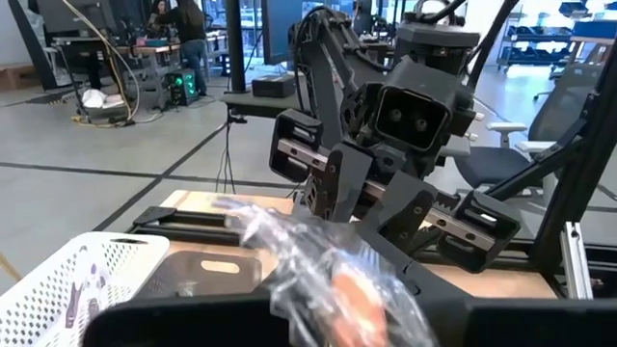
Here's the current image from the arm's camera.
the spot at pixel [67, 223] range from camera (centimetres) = 201
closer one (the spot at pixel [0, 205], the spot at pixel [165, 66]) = spot at pixel [0, 205]
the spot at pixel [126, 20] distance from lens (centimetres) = 377
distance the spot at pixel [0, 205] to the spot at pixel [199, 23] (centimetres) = 314
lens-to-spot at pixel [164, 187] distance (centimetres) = 244
